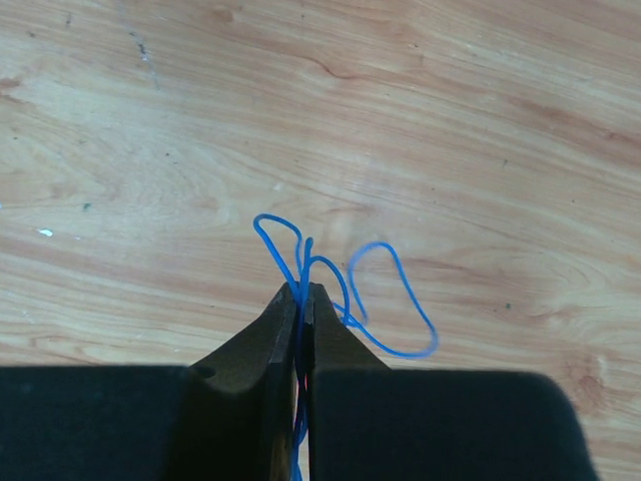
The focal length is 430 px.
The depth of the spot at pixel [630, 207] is 23.6cm.
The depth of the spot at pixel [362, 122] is 21.7cm.
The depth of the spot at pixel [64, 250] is 22.3cm.
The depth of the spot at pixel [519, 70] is 21.5cm.
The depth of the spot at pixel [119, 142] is 21.2cm.
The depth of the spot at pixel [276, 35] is 20.5cm.
